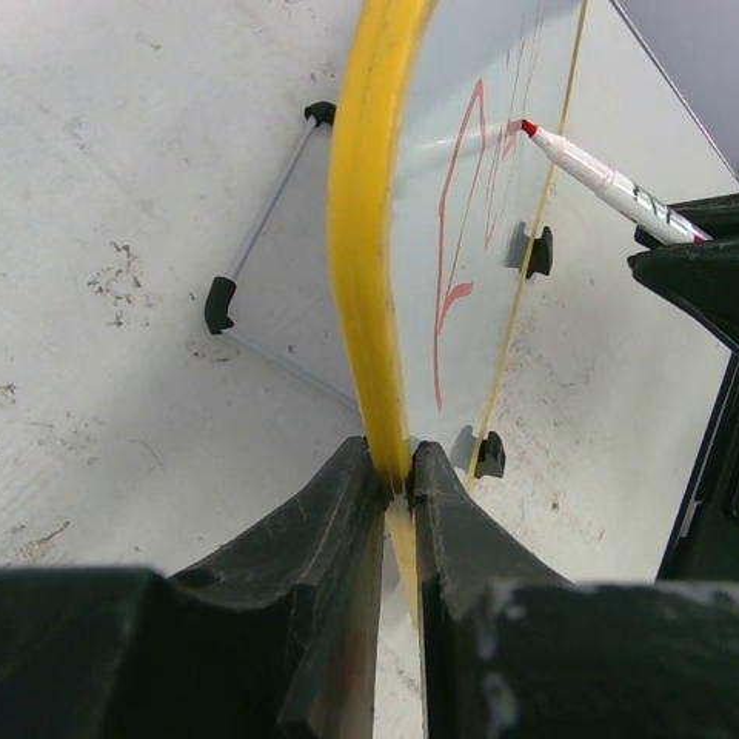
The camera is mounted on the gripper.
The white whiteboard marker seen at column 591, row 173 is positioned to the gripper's right.
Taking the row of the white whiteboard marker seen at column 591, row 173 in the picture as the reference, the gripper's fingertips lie below it.
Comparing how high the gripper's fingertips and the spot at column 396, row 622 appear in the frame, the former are higher.
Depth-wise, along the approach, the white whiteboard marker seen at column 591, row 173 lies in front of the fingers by 10.1 centimeters.
